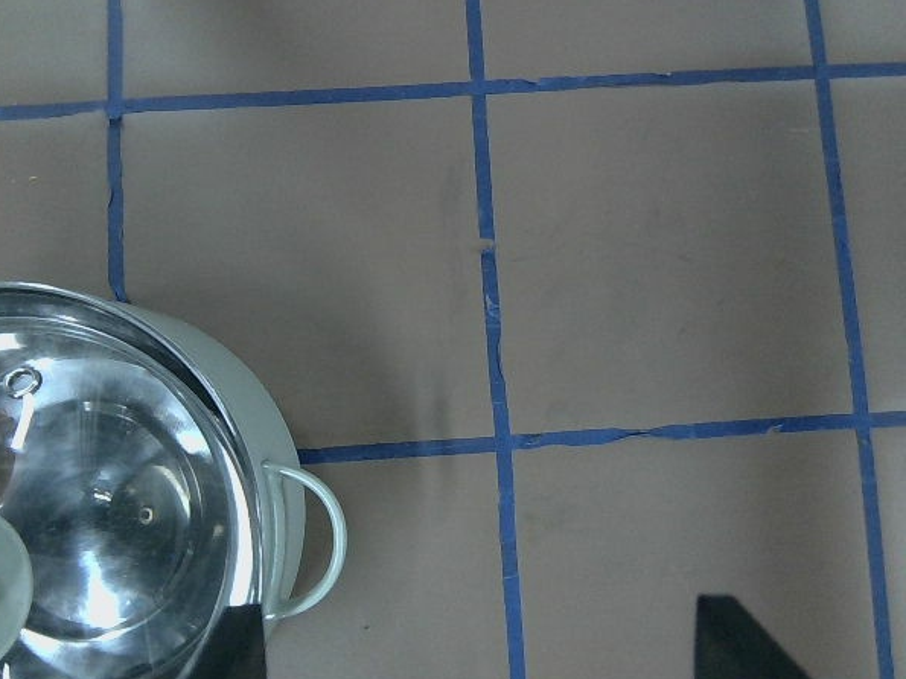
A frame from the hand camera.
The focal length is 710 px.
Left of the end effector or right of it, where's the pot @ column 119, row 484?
left

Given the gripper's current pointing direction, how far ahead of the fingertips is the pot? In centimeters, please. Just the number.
24.9

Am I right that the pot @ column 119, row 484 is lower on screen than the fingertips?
no

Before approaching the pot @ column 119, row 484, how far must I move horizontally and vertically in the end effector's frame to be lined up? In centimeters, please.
left: 18.9, down: 4.3

